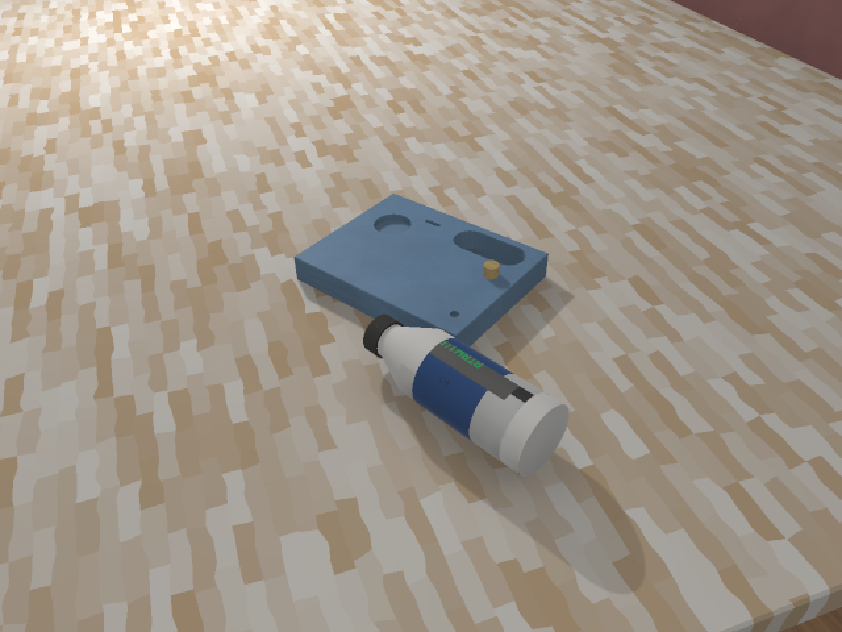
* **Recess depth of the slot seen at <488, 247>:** 0.020 m
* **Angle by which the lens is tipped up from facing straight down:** 51 degrees
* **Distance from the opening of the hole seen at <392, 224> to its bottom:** 0.007 m
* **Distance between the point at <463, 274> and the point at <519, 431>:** 0.190 m
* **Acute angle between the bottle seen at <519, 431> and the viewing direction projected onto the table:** 45 degrees
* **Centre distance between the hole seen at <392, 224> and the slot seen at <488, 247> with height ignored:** 0.093 m
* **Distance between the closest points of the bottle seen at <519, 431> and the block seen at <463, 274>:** 0.013 m
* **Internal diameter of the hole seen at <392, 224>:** 0.034 m
